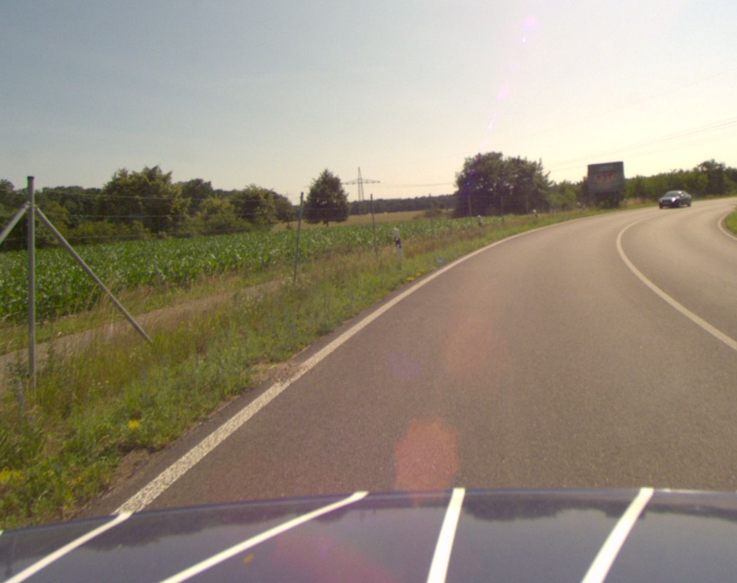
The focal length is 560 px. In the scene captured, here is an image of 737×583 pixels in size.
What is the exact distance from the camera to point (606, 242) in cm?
1896

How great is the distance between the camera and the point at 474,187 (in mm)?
71191

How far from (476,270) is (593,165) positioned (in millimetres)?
40828

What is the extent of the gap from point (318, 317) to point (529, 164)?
70860 millimetres

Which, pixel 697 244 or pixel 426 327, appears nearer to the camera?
pixel 426 327

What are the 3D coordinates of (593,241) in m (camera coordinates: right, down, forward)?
(8.42, -1.80, 19.61)

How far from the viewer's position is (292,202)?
73.5 meters

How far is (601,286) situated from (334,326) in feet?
17.7

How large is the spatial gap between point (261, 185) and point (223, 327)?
54.2 metres

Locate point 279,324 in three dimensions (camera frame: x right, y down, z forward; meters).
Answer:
(-1.16, 0.42, 8.20)

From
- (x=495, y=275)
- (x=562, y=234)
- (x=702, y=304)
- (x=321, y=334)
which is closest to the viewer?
(x=321, y=334)

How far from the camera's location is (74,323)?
528 inches

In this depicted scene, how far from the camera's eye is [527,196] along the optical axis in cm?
7169

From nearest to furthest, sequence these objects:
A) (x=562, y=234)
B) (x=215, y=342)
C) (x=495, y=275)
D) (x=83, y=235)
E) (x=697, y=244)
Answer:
(x=215, y=342) < (x=495, y=275) < (x=697, y=244) < (x=562, y=234) < (x=83, y=235)

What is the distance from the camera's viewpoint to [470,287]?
10.8m

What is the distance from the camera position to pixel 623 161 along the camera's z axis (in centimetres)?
4579

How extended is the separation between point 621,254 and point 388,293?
341 inches

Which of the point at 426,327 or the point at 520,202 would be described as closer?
the point at 426,327

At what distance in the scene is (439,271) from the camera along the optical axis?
13485mm

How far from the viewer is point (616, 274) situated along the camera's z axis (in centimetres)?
1171

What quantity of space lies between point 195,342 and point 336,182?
57.6 meters

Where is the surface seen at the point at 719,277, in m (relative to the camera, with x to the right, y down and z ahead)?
(7.33, -0.22, 10.64)

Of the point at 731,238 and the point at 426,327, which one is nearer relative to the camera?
the point at 426,327
